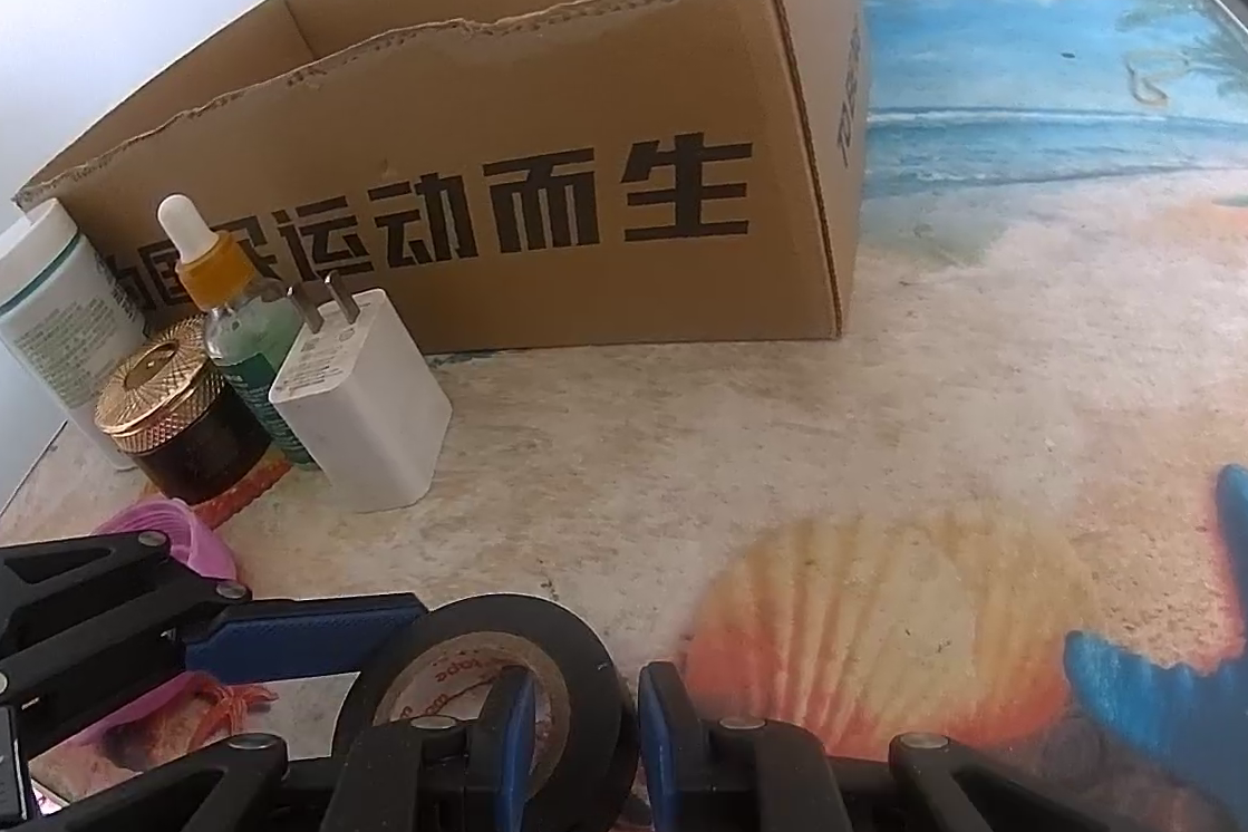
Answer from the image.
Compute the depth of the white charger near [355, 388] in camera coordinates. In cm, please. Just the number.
20.0

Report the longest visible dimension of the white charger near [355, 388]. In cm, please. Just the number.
6.5

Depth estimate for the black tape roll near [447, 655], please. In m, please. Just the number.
0.153

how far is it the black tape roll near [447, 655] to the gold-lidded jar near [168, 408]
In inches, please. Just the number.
5.8

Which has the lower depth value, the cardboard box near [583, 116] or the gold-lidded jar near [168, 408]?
cardboard box

